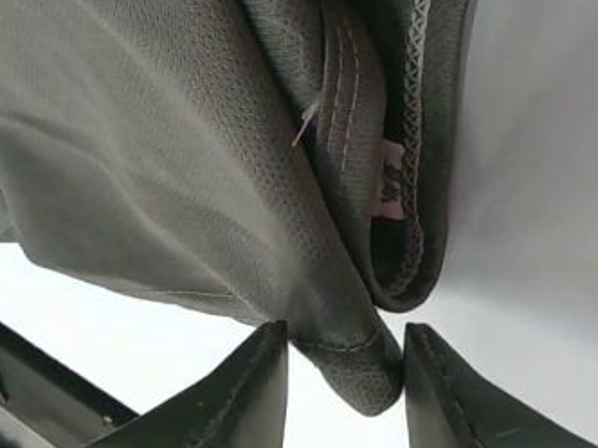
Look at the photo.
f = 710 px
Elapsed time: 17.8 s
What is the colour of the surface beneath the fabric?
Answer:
White.
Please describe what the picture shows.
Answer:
The picture shows a dark grey-green piece of stitched fabric, bunched and folded, with part of it between two dark gripper fingers above a pale surface.
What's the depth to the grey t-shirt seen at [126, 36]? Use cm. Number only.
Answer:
13.5
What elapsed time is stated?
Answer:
The stated elapsed time is 17.8 seconds.
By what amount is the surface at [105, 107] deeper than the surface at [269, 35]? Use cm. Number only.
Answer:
4.0
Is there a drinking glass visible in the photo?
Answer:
No, there is not.
